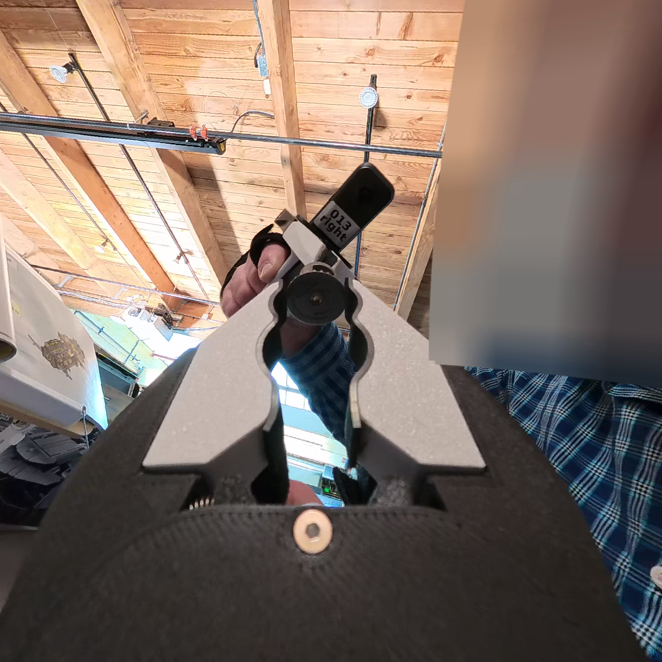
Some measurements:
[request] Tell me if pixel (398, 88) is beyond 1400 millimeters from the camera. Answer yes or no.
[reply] Yes
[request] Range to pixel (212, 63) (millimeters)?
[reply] ~2170 millimeters
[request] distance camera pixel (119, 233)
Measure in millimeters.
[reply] ~3787 millimeters
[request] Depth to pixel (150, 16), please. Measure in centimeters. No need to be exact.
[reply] ~200 centimeters
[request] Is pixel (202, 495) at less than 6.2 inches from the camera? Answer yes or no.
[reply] Yes
